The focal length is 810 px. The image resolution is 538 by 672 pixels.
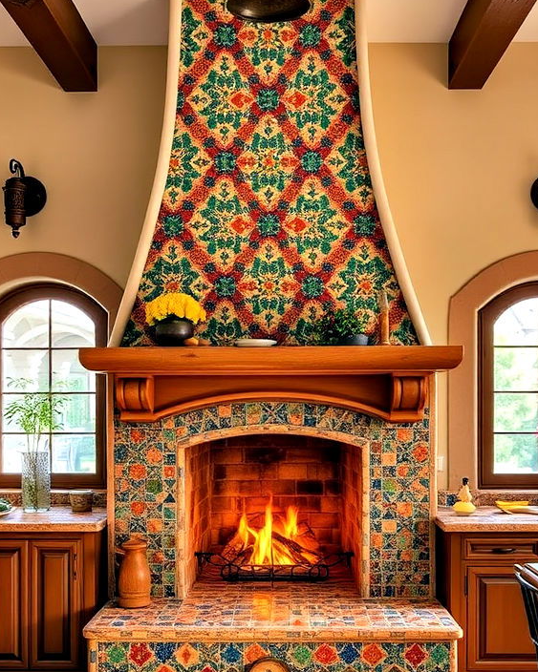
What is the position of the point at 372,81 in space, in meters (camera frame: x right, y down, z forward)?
(0.61, -1.49, 4.86)

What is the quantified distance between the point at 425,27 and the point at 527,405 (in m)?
2.25

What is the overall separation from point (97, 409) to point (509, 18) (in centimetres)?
306

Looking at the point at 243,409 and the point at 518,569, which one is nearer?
the point at 518,569

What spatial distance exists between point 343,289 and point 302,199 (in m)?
0.52

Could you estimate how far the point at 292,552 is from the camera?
473 cm

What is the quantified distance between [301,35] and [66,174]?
1555 millimetres

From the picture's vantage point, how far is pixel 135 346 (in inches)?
167

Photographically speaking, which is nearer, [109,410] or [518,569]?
[518,569]

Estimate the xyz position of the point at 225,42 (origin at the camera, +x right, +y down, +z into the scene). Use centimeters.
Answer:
(-23, -156, 443)

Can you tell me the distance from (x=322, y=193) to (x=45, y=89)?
1.81 metres

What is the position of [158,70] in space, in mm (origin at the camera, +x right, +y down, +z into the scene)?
(-652, -1560, 4868)

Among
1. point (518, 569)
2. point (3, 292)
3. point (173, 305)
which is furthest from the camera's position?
point (3, 292)

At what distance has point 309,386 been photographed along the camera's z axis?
4.26 m

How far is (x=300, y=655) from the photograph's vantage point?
3706 millimetres

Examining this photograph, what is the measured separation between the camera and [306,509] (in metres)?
4.95

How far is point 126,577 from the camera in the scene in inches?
160

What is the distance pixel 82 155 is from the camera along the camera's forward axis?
481cm

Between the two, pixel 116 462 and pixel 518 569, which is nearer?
pixel 518 569

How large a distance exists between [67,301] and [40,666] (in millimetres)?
2082

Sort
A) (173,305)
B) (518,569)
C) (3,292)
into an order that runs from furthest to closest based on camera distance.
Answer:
(3,292) > (173,305) > (518,569)

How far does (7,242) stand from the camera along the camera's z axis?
479 centimetres

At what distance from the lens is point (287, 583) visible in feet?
14.9
